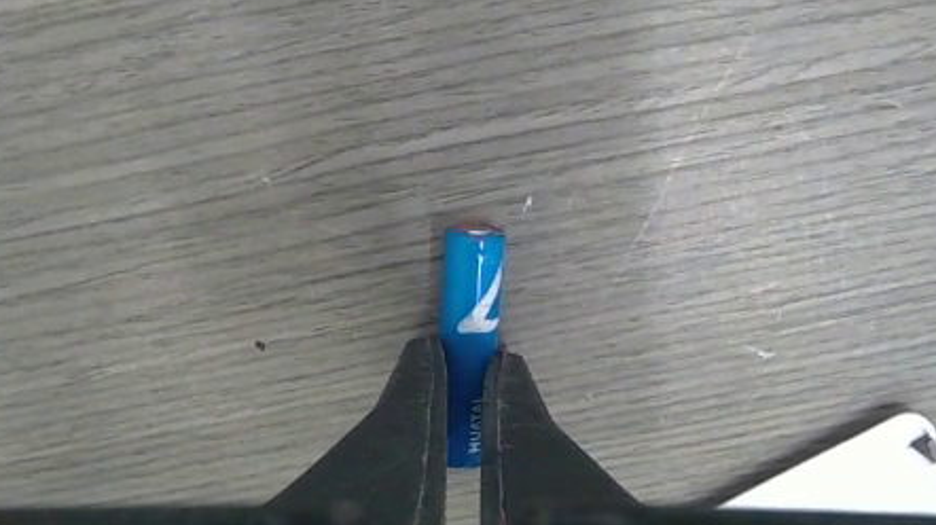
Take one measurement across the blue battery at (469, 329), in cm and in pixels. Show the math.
Physical size ~ 4.3 cm
Endpoints: (460, 467), (476, 224)
Apparent size = sqrt((476 - 460)**2 + (467 - 224)**2) = 244 px
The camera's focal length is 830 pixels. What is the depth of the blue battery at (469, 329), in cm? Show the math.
Distance = focal length * physical size / apparent size = 830 * 4.3 / 244 = 14.6 cm
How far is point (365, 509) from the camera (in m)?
0.08
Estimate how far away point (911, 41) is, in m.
0.14
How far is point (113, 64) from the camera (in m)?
0.14
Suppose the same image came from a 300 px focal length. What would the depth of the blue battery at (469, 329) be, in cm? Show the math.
Distance = focal length * physical size / apparent size = 300 * 4.3 / 244 = 5.3 cm
